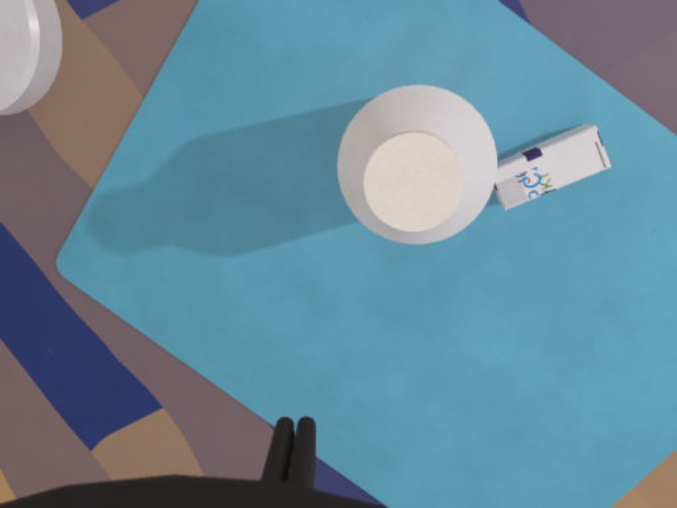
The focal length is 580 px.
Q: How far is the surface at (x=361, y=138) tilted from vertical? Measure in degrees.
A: roughly 32 deg
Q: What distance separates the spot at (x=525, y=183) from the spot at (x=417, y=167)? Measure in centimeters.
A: roughly 12.1 centimetres
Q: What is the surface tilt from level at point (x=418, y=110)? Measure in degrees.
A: roughly 58 deg
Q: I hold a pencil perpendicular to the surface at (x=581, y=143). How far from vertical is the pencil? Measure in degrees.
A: roughly 1 deg
